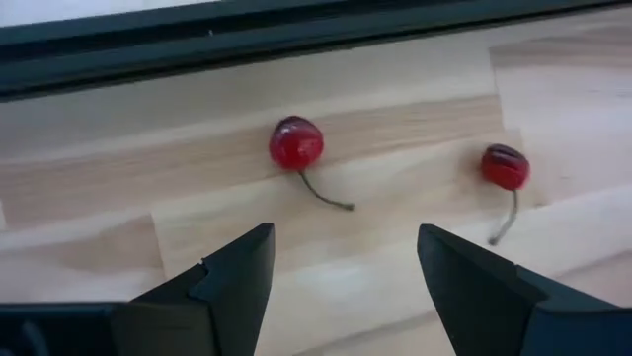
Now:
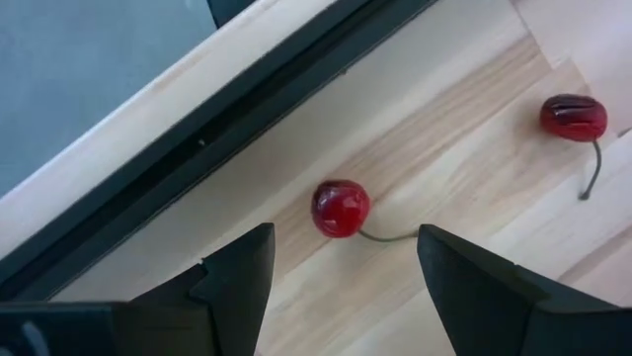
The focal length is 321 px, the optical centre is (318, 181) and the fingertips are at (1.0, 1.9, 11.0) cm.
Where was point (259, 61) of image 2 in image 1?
out of view
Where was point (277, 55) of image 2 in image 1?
out of view
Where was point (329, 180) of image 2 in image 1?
[297, 116]
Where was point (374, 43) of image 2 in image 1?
[381, 35]
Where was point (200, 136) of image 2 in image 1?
[212, 27]
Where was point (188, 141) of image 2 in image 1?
[197, 24]
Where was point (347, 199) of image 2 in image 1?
[306, 141]
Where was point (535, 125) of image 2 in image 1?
[477, 165]
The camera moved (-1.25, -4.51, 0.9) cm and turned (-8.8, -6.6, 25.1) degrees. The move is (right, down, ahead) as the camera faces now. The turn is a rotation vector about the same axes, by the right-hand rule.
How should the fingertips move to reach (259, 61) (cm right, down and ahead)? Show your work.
Same point in image 1: out of view, so can't triangulate
Depth ≈ 11.2 cm
Right of the camera = (x - centre x) * depth / focal length = (259 - 318) * 11.2 / 321 = -2.1 cm
Down from the camera = (y - centre y) * depth / focal length = (61 - 181) * 11.2 / 321 = -4.2 cm
Offset = (right, down, depth) - fingertips = (-2.1, -4.2, 11.2) - (1.0, 1.9, 11.0) = (-3.1, -6.1, 0.2) cm
Between the fingers? no
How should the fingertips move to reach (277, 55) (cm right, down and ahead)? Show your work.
Same point in image 1: out of view, so can't triangulate
Depth ≈ 11.2 cm
Right of the camera = (x - centre x) * depth / focal length = (277 - 318) * 11.2 / 321 = -1.4 cm
Down from the camera = (y - centre y) * depth / focal length = (55 - 181) * 11.2 / 321 = -4.4 cm
Offset = (right, down, depth) - fingertips = (-1.4, -4.4, 11.2) - (1.0, 1.9, 11.0) = (-2.4, -6.3, 0.2) cm
Between the fingers? no
